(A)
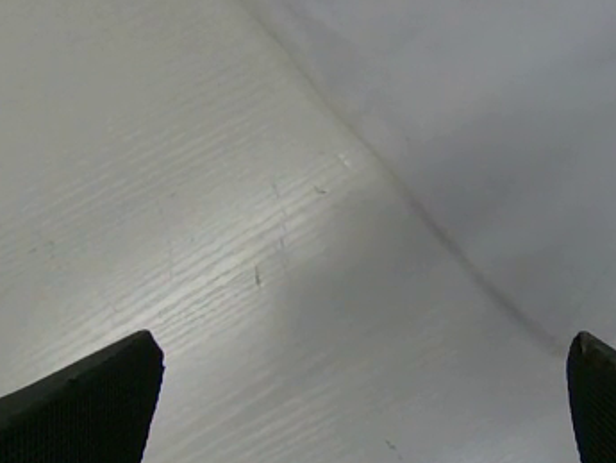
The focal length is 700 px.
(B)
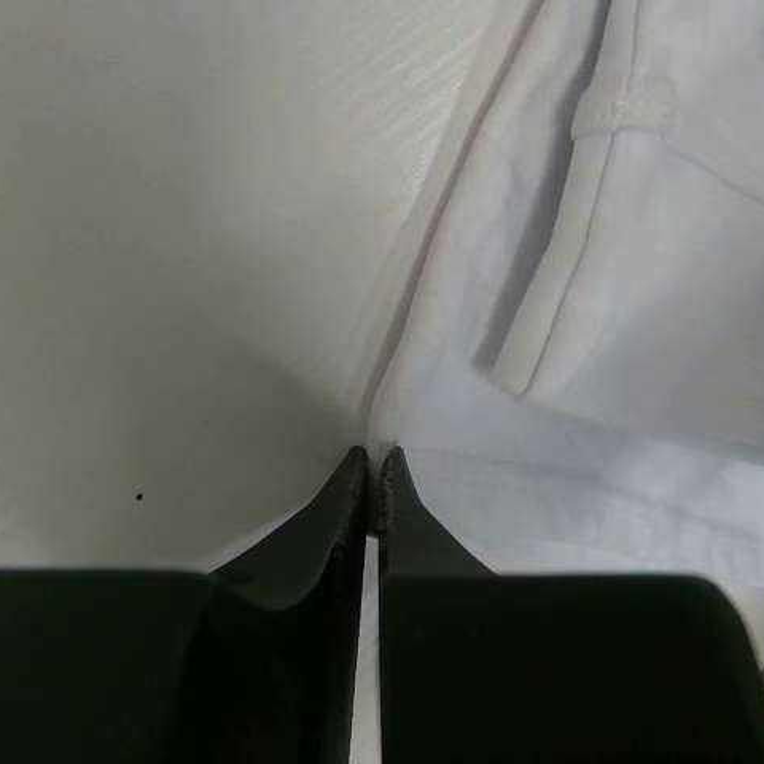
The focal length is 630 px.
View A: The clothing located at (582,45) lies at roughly three hundred thirty millimetres from the camera.
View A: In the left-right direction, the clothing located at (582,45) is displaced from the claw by ninety-six millimetres right.
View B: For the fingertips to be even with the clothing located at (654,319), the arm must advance fifty-four millimetres.
